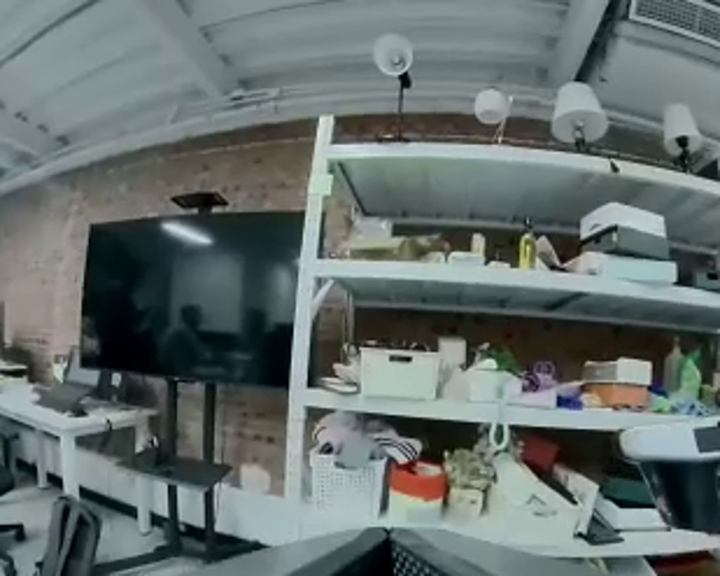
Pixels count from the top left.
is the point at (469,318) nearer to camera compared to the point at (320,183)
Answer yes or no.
No.
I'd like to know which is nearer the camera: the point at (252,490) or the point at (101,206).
The point at (252,490).
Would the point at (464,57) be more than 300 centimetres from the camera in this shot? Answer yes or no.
No.
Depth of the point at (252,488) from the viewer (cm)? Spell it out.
One hundred sixty-nine centimetres.
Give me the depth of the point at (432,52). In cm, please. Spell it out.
One hundred ninety-one centimetres.
